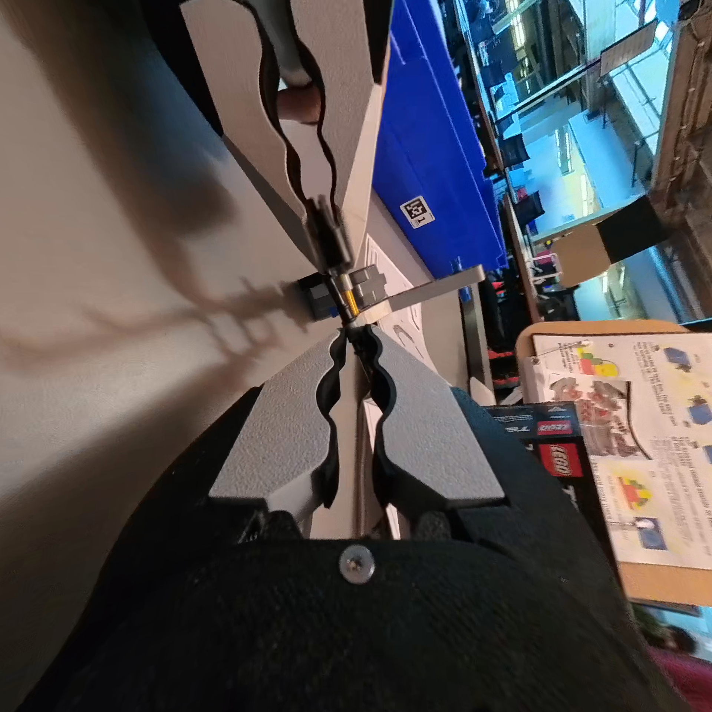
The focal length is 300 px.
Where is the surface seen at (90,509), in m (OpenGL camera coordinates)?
(-0.092, -0.053, -0.103)

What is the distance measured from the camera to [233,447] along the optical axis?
0.074 metres

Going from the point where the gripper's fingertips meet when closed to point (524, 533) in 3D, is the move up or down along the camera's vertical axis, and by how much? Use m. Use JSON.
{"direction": "down", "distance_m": 0.049}

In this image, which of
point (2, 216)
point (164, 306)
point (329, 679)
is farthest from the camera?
point (164, 306)

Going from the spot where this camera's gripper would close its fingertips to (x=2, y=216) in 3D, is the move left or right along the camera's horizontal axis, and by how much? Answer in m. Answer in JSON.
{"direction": "left", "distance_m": 0.120}

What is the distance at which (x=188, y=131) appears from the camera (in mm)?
168

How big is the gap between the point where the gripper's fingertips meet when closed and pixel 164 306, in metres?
0.090

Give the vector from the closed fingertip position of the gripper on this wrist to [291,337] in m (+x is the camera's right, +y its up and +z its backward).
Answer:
(-0.043, -0.002, -0.046)

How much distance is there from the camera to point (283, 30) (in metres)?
0.127

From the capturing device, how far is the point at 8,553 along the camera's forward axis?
8.7 centimetres

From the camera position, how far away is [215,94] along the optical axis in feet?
0.369

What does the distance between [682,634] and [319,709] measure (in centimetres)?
487.3

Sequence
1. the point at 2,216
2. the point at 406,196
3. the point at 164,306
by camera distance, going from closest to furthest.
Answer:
1. the point at 2,216
2. the point at 164,306
3. the point at 406,196

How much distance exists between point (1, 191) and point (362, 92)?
0.130m

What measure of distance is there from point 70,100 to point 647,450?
58.0cm

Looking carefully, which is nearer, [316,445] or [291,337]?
[316,445]

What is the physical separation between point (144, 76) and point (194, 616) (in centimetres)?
22.9

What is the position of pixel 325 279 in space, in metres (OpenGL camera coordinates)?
(-0.014, 0.035, -0.135)

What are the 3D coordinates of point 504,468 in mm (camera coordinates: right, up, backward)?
(35, -26, -70)

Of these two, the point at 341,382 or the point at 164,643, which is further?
the point at 341,382

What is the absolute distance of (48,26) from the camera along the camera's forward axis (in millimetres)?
124

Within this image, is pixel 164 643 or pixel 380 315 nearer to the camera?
pixel 164 643

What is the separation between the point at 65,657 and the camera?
43 millimetres

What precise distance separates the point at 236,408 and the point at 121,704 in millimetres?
57

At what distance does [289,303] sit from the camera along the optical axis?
0.667 feet

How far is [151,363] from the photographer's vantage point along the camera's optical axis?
128 millimetres

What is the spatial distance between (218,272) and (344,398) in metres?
0.122
